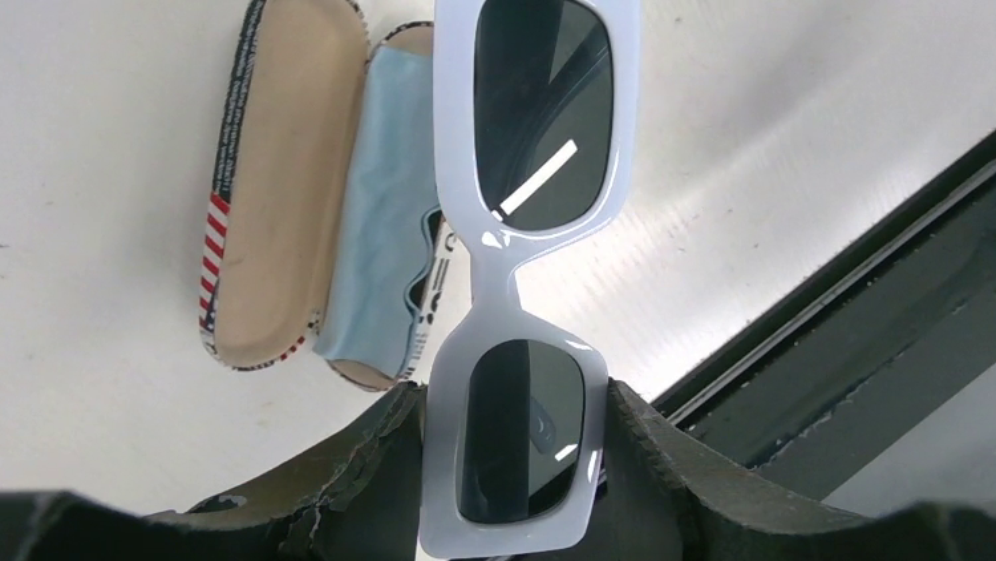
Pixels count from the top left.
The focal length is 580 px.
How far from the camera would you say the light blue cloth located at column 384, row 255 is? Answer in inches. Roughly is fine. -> 10 inches
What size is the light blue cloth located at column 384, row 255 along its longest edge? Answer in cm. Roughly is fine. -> 14 centimeters
